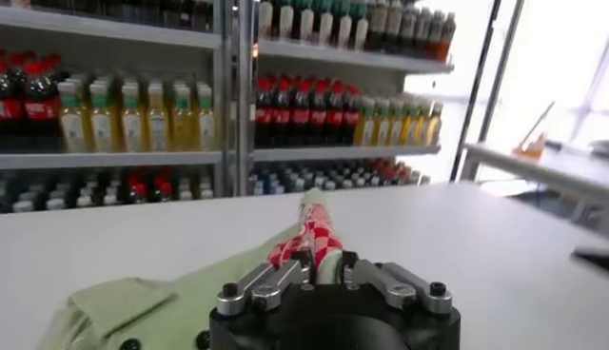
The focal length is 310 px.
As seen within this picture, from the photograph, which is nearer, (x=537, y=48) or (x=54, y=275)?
(x=54, y=275)

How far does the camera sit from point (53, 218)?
1.445 feet

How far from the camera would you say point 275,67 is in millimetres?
1342

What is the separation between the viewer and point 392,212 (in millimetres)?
594

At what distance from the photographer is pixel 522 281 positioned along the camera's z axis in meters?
0.433

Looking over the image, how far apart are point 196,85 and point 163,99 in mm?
150

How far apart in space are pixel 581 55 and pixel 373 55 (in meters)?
2.451

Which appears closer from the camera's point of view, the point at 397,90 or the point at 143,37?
the point at 143,37

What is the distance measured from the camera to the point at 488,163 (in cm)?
121.1

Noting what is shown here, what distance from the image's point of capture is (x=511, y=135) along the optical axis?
8.446ft

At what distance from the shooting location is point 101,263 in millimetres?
366

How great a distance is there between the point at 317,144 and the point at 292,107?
0.174 metres

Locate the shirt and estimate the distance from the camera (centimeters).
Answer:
[143, 296], 31.1 centimeters

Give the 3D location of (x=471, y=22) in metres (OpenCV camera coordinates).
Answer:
(1.060, -1.002, 1.997)

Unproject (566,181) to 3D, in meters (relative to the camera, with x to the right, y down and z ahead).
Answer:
(0.815, 0.011, 0.971)

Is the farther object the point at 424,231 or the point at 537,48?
the point at 537,48

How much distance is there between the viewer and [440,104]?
1.411 metres

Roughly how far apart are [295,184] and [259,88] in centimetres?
38.5
